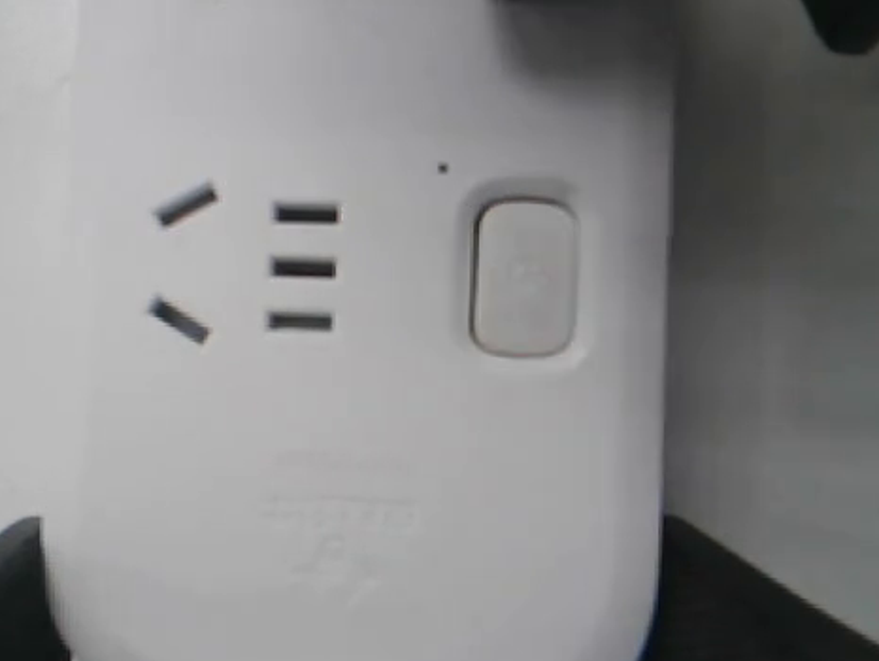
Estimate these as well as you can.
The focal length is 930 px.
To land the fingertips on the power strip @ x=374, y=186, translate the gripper 0 cm to the right, 5 cm up and 1 cm forward.
